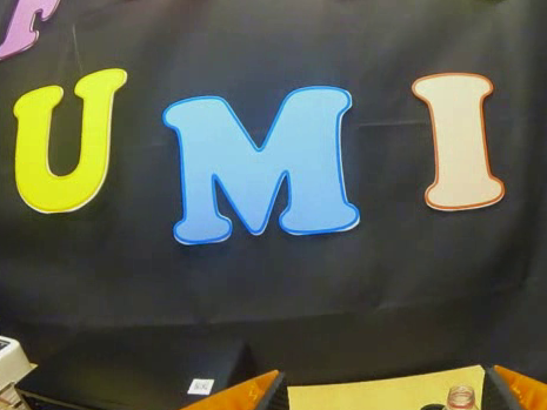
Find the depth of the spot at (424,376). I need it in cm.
61.2 centimetres

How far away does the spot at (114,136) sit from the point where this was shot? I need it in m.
0.689 metres

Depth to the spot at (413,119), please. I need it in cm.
64.3 centimetres

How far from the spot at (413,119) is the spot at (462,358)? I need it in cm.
55.4 centimetres

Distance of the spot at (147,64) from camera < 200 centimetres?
yep

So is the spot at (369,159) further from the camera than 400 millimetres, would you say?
yep

